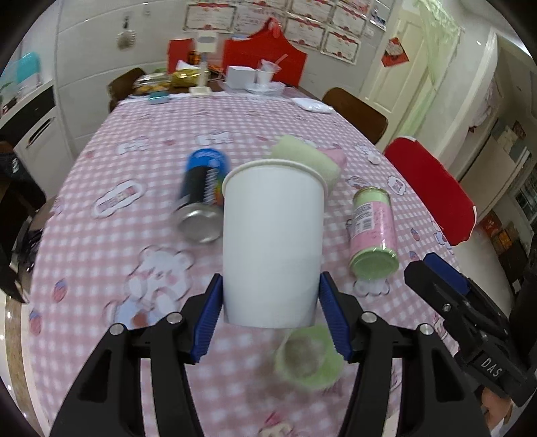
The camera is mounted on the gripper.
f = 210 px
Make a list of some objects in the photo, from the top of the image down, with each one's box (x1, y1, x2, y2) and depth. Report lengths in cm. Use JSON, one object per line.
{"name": "white box", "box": [226, 66, 256, 89], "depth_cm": 64.9}
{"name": "brown wooden chair", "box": [107, 67, 146, 112], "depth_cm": 46.6}
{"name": "brown wooden chair", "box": [322, 87, 388, 144], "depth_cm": 72.9}
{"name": "blue black can", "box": [174, 148, 229, 243], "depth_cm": 19.7}
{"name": "pink green can", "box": [349, 187, 399, 280], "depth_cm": 21.8}
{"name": "light green cup", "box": [275, 325, 344, 391], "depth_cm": 18.0}

